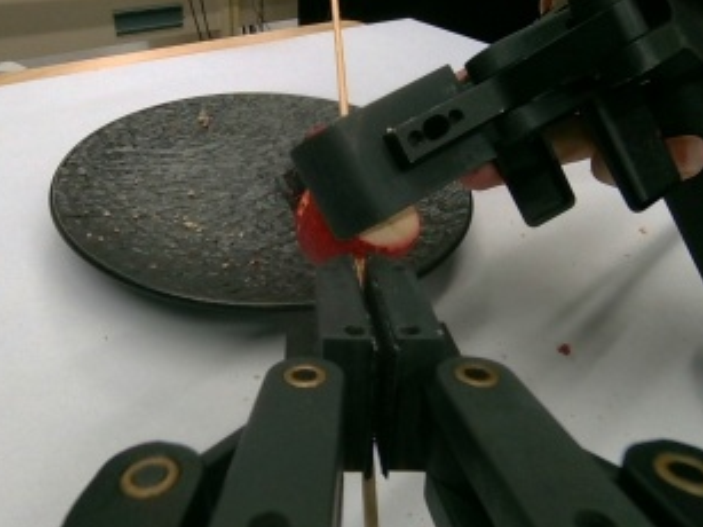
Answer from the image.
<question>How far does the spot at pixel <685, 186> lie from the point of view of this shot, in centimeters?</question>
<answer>15.4</answer>
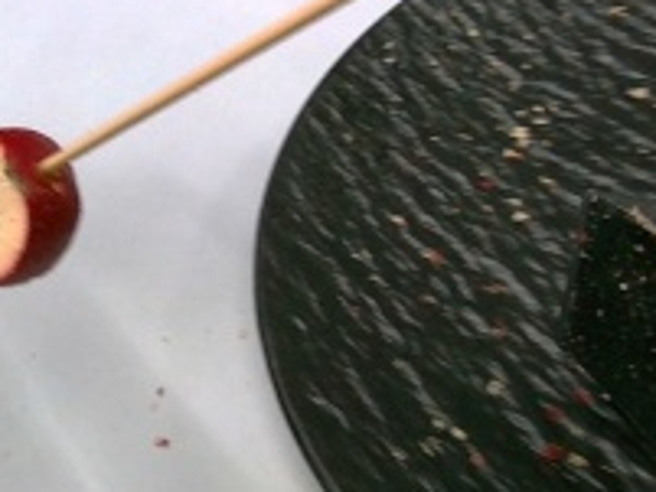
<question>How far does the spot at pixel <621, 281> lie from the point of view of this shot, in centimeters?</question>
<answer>9.2</answer>
